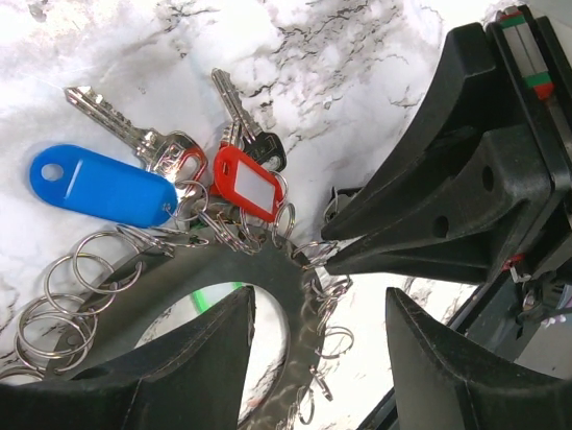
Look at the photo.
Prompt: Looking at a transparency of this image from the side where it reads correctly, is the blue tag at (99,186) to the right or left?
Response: Left

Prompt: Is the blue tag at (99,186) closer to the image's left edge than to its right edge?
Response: Yes

